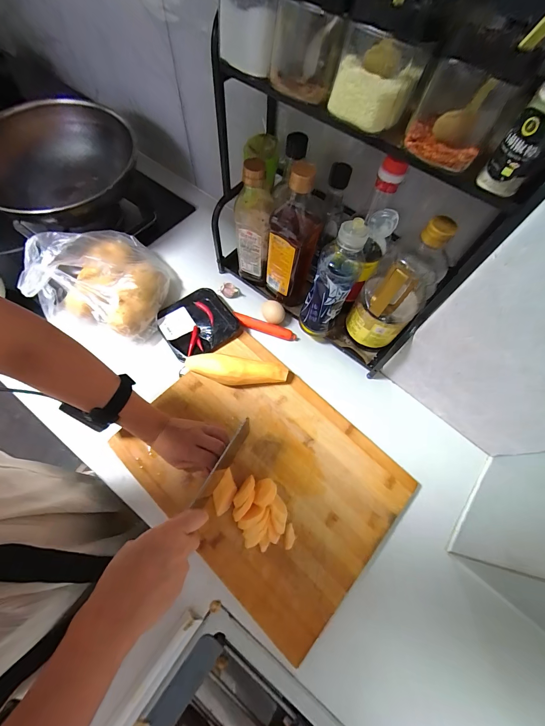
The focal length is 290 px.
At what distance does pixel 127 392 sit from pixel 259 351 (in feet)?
0.80

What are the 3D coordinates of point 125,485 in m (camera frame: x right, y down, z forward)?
(-0.238, 0.198, 0.474)

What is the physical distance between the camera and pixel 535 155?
0.25 meters

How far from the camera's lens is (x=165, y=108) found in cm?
62.3

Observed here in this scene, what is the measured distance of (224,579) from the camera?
1.353 feet

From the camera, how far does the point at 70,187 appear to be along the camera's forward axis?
0.61m

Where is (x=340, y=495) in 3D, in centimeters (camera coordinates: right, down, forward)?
(10.7, 21.0, 46.6)

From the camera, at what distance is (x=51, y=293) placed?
0.55m

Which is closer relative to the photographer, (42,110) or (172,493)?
(172,493)

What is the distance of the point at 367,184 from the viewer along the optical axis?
0.53m

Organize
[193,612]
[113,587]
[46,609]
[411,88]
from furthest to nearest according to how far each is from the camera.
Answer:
[193,612] > [46,609] > [411,88] > [113,587]

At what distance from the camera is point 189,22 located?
16.74 inches

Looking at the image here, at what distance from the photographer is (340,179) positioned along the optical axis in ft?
1.53

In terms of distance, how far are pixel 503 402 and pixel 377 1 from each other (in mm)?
468

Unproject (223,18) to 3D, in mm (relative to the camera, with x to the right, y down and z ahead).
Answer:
(-58, -411, 351)

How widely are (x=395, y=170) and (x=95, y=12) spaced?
2.321 feet

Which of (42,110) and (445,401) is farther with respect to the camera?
(42,110)

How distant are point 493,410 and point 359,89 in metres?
0.45

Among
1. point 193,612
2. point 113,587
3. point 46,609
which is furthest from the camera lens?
point 193,612

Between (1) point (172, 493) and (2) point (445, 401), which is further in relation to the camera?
(2) point (445, 401)

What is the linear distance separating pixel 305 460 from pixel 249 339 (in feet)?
0.81

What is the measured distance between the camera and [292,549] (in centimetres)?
43.6

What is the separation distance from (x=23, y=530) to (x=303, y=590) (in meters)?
0.36
